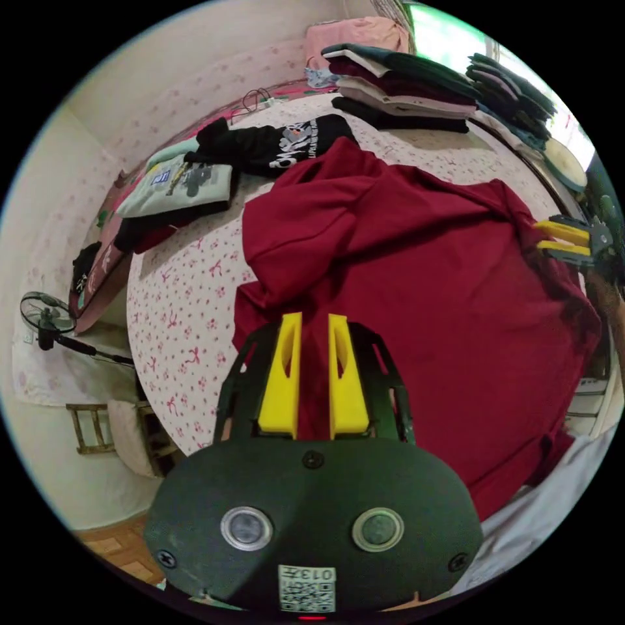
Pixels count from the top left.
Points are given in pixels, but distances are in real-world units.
pixel (446, 381) / pixel (205, 235) distance = 0.447 meters.
viewer distance to pixel (446, 381) = 0.166 meters.
pixel (383, 224) ↔ pixel (158, 308) distance = 0.414 meters.
pixel (383, 224) distance from viewpoint = 0.204 meters.
sensor-to-pixel (183, 303) distance = 0.269 meters.
pixel (292, 193) ↔ pixel (409, 344) distance = 0.218 meters.
